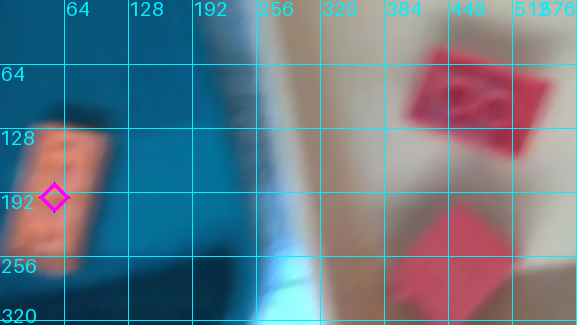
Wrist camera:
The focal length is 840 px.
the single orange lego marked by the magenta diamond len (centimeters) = 7
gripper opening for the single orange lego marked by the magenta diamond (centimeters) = 4
